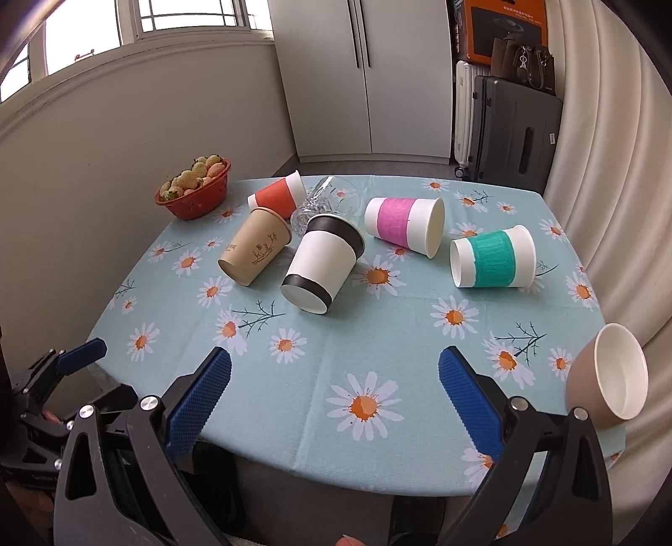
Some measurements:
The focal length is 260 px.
What's nearer the camera in this picture, the spot at [224, 84] or the spot at [416, 339]? Use a full sentence.
Of the spot at [224, 84] and the spot at [416, 339], the lower depth value goes to the spot at [416, 339].
Tell me the distance from the camera to the spot at [379, 361]. Use a full sentence.
The range from the camera to the spot at [379, 361] is 9.3 in.
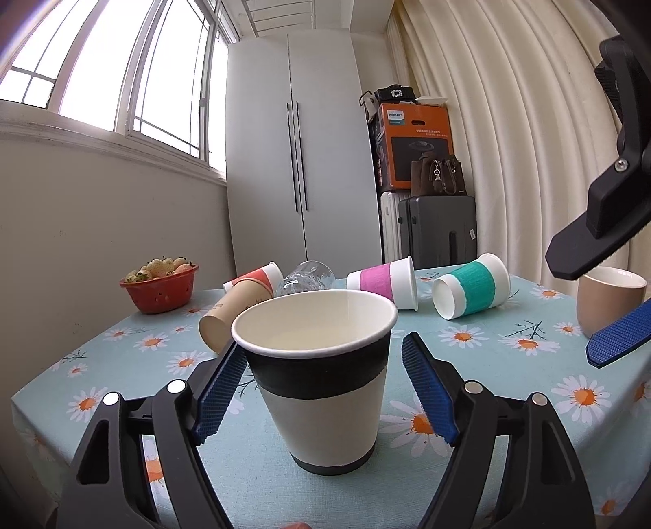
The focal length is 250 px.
What's nearer the camera in this picture, the spot at [284, 471] or the spot at [203, 89]? Use a full sentence.
Of the spot at [284, 471] and the spot at [203, 89], the lower depth value goes to the spot at [284, 471].
Tell me the distance from the camera to the spot at [120, 189]. Use a full sentence.
The range from the camera to the spot at [120, 189] is 23.9 in.
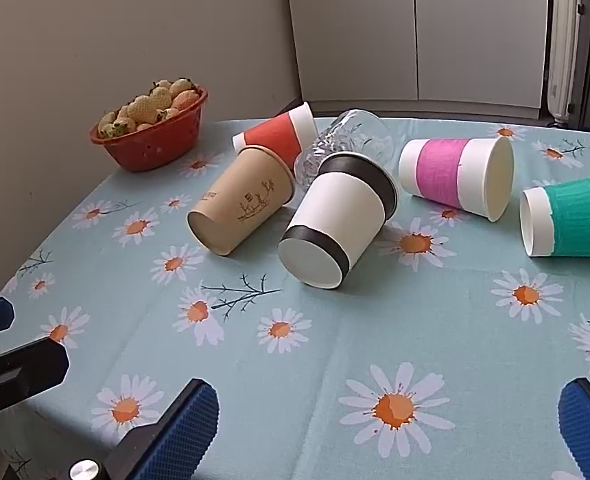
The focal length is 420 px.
What's nearer the camera in this picture, the spot at [142, 310] or the spot at [374, 16]? Use a full sentence.
Of the spot at [142, 310] and the spot at [374, 16], the lower depth value goes to the spot at [142, 310].
Tell me the distance from the camera to the spot at [60, 282]. Use a full sentence.
The range from the camera to the spot at [60, 282] is 16.2 in.
